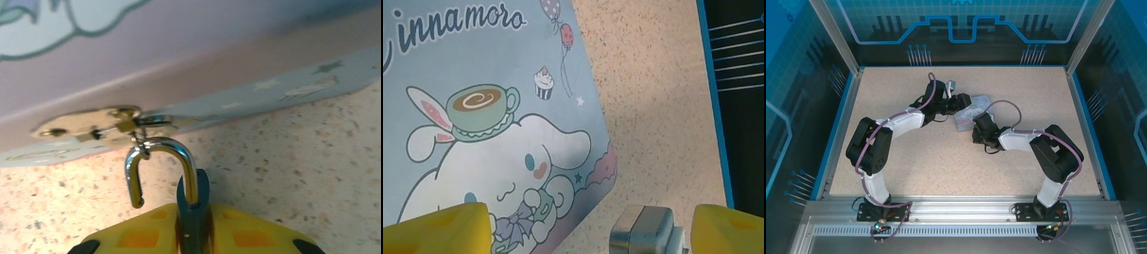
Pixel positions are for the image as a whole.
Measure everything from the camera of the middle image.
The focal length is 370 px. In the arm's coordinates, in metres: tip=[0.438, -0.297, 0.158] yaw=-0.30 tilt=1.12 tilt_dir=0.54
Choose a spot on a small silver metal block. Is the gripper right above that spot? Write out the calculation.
Small silver metal block: at (647, 248)
Spot straight below the gripper: (439, 210)
Error right in the image: about 0.065 m
Error up in the image: about -0.015 m
Image right, in the arm's axes = (cos(yaw), sin(yaw)) = (cos(-0.30), sin(-0.30)) = (0.955, -0.296)
Image up, in the arm's axes = (-sin(yaw), cos(yaw)) = (0.296, 0.955)
Move = error right * image right + error up * image up = 0.065 * (0.955, -0.296) + (-0.015) * (0.296, 0.955) = (0.058, -0.034) m
Goal = tip + move = (0.438, -0.297) + (0.058, -0.034) = (0.496, -0.331) m
Distance to move = sqrt(0.058^2 + (-0.034)^2) = 0.067 m
Lined up (within 0.02 m)? 0.067 >= 0.02, so no
